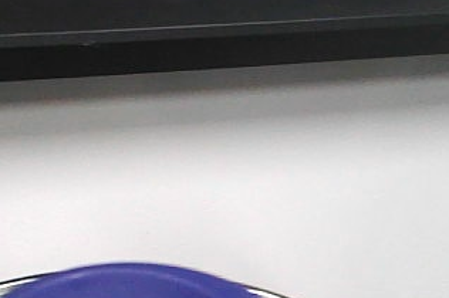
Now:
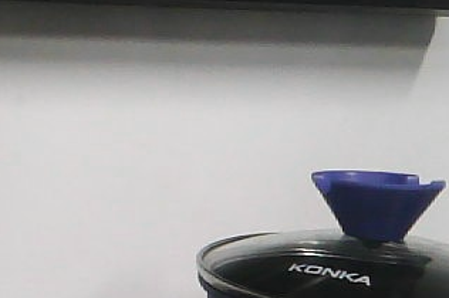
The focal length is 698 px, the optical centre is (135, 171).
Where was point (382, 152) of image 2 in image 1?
out of view
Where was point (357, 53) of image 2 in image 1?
[431, 92]
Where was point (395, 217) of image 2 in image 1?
out of view
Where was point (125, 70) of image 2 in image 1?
[117, 143]
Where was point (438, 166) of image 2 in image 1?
out of view
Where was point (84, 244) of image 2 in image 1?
out of view
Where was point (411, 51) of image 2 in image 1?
out of view
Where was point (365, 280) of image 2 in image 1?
out of view
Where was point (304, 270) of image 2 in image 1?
out of view
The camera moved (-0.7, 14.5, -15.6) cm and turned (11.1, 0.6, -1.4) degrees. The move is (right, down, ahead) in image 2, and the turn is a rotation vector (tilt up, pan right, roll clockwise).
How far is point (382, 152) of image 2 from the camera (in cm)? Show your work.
In image 1: out of view, so can't triangulate
Depth: about 62.6 cm
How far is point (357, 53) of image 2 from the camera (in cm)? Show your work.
In image 1: (431, 92)
Lens distortion: small
With the camera's turn undone = (431, 92) rotated by (-11.1, -0.6, 1.4) degrees = (422, 235)
Parallax in y = 235 - 53 = 182 px
Pixels from centre = 235 - 171 = 64 px
Depth = (focal length * move down - pixels from centre * move ahead) / parallax = (698 * 14.5 - 64 * (-15.6)) / 182 = (10121 - (-998.4)) / 182 = 11119.4 / 182 = 61.1 cm
